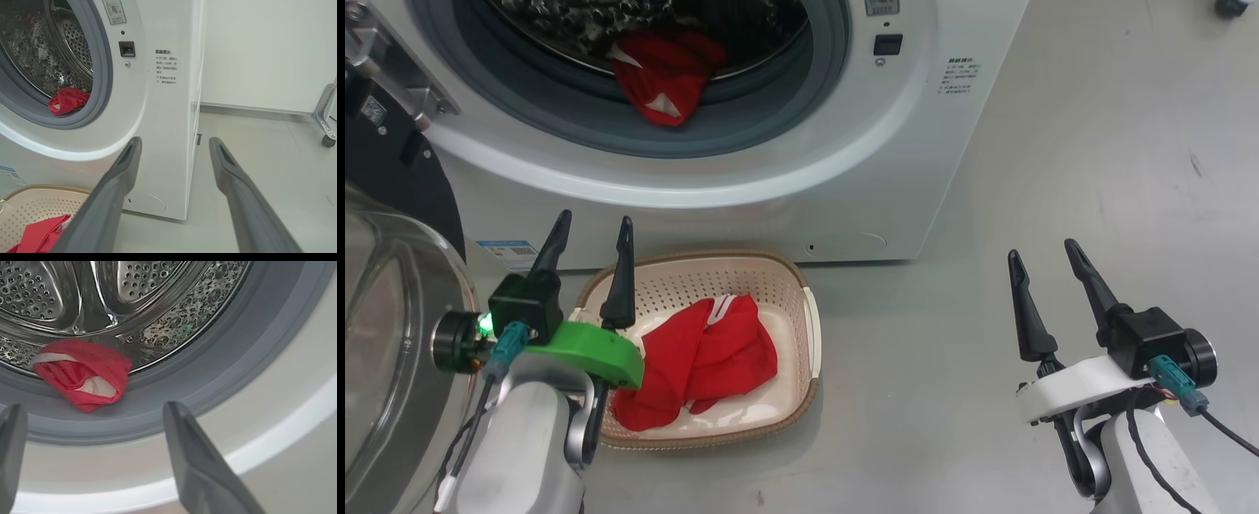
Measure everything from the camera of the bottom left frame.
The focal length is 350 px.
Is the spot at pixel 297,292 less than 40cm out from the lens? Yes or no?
yes
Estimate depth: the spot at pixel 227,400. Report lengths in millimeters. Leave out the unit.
293
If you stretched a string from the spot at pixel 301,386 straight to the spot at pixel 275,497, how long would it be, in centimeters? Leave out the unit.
13.8
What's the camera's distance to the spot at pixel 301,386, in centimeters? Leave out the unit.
30.0
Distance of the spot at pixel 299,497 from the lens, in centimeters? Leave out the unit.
39.2
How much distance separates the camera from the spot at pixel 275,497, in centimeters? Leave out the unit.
38.1
